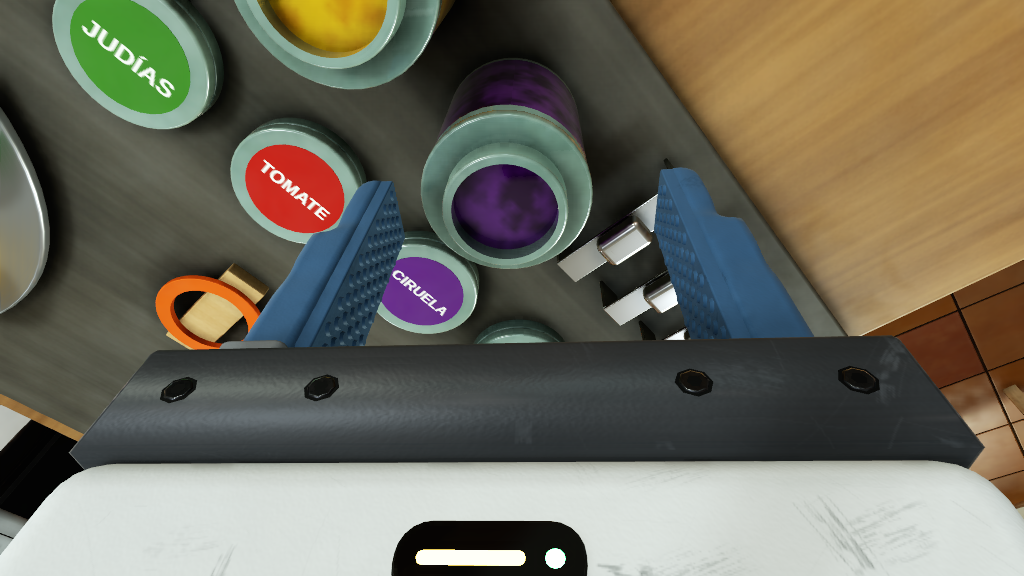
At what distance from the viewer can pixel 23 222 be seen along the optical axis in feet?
0.856

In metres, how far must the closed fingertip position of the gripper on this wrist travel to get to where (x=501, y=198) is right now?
0.014

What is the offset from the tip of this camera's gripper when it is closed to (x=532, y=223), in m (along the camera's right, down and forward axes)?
(0.003, 0.004, 0.017)

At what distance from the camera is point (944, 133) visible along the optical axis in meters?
0.241

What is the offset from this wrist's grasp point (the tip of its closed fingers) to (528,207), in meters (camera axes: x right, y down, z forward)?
(0.001, -0.001, 0.013)

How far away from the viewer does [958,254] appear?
0.913 ft

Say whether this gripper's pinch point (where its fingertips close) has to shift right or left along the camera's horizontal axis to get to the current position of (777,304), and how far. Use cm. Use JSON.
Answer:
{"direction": "right", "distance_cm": 4.6}

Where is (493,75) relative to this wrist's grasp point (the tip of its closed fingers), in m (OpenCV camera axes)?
(-0.011, -0.053, 0.036)

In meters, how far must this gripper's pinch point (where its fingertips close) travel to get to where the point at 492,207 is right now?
0.017

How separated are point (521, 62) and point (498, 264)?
8.5 cm

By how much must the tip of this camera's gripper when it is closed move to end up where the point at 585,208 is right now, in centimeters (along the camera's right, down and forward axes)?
(2.0, -0.1, 1.7)

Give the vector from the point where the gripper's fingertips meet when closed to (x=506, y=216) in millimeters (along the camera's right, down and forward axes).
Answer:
(-6, 2, 15)

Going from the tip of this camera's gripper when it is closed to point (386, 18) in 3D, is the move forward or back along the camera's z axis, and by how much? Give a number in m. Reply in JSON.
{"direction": "back", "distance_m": 0.025}

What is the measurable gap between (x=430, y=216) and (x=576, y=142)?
5.4cm

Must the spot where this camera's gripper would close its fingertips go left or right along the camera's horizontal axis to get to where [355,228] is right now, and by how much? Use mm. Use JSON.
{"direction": "left", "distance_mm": 44}

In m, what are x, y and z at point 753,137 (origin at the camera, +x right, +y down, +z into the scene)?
(0.110, -0.069, 0.246)

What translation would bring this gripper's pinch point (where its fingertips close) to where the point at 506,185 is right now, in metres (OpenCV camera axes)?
(-0.006, -0.007, 0.009)

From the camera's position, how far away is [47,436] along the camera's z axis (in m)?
0.736

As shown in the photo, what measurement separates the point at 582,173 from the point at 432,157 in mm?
48

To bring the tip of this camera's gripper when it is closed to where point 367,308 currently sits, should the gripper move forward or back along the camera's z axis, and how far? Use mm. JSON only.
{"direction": "back", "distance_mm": 30}
